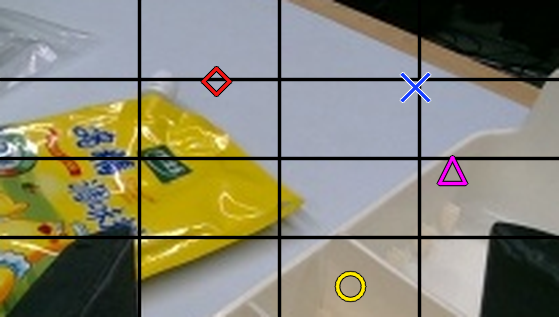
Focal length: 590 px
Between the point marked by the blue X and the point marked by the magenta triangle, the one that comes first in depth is the point marked by the magenta triangle.
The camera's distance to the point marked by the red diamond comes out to 42 centimeters.
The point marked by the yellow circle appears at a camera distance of 22 centimeters.
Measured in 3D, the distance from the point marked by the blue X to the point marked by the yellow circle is 25 centimeters.
